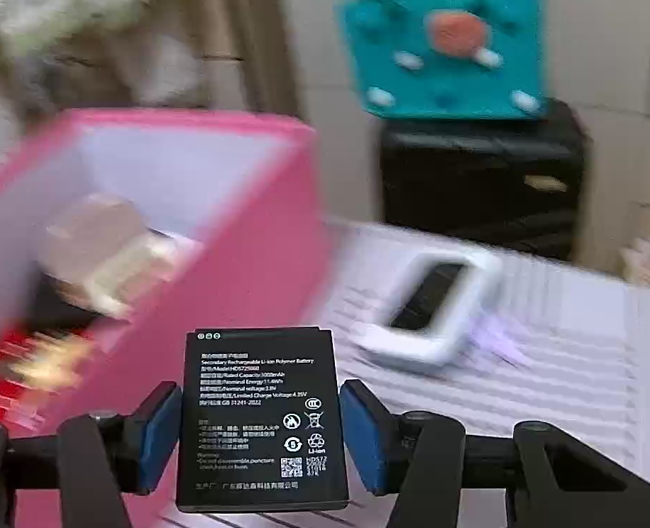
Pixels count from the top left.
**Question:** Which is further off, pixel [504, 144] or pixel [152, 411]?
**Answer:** Pixel [504, 144]

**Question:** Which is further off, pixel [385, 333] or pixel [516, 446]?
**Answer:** Pixel [385, 333]

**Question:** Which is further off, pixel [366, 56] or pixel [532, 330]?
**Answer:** Pixel [366, 56]

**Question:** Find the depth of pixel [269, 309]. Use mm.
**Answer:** About 296 mm

